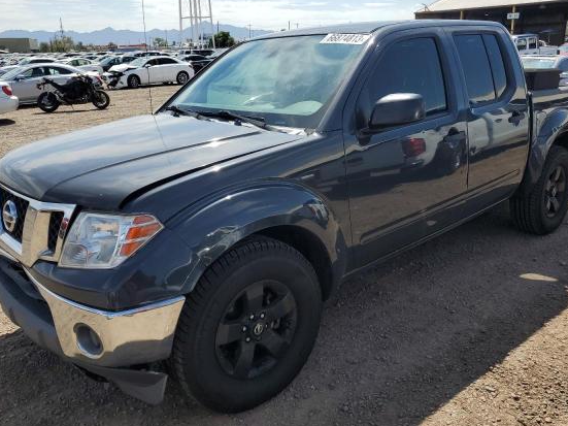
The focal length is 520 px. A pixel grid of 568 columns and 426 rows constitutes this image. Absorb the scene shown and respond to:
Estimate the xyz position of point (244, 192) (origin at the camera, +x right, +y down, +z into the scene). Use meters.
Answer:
(-0.18, -0.10, 2.42)

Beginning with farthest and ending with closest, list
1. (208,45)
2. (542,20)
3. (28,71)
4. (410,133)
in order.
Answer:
(208,45)
(542,20)
(28,71)
(410,133)

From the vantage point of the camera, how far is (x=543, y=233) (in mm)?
4785

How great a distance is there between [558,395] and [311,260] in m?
1.44

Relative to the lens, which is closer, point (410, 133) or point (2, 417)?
point (2, 417)

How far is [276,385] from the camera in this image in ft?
8.83

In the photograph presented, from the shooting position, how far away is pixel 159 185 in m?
2.29

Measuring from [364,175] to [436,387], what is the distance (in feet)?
3.93

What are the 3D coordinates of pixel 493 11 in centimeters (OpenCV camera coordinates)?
(1924, -1848, 4745)

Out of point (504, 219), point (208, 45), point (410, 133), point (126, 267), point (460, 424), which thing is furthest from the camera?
point (208, 45)

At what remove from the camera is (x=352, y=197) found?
2.89m

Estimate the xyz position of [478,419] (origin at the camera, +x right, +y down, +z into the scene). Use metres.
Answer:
(0.95, 1.00, 2.55)

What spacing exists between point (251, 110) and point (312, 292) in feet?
3.89

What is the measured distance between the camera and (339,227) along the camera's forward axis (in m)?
2.84

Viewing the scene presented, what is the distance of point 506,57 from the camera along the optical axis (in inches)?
163

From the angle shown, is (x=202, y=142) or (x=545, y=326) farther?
(x=545, y=326)

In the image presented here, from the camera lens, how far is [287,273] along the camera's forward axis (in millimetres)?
2553

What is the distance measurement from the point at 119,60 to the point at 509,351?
32.1 m

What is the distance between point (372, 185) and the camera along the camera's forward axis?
9.80ft

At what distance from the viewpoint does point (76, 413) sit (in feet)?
8.78

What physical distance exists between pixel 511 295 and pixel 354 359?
1434 mm

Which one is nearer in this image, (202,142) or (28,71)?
(202,142)

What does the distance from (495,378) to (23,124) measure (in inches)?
542
